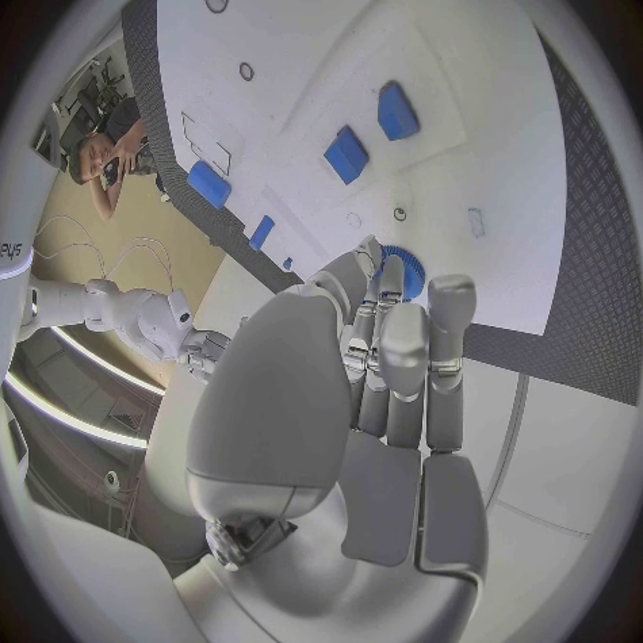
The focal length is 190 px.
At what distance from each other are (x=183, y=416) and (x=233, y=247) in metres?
1.190

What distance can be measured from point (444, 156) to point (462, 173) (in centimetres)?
1.3

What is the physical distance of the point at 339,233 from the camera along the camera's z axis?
19.0 centimetres

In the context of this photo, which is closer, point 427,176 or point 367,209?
point 427,176

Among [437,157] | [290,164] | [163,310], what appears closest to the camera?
[437,157]

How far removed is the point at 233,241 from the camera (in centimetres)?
45.9

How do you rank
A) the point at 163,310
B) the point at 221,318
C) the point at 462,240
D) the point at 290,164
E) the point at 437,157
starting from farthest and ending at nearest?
the point at 221,318, the point at 163,310, the point at 290,164, the point at 462,240, the point at 437,157

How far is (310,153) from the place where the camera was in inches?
4.62

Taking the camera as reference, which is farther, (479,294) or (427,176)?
(479,294)

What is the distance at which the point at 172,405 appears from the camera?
3.628ft

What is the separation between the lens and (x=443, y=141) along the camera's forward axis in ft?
0.210

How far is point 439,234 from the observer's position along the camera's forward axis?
11.7 centimetres

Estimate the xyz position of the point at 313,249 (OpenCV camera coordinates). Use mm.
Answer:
(-11, -77, 239)

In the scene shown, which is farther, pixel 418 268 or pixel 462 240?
pixel 418 268

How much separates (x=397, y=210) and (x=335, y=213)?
0.072 meters

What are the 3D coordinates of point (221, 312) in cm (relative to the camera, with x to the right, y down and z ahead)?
(-76.1, -5.8, 128.2)

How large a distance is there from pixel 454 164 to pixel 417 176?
0.081ft

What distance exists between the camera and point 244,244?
43.0 centimetres

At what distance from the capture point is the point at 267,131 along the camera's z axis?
4.56 inches

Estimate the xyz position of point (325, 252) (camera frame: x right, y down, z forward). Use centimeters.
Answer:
(0.5, -7.3, 23.7)

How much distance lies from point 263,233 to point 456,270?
0.210 m

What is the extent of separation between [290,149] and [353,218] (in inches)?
2.93

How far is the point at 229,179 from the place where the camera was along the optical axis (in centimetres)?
20.4
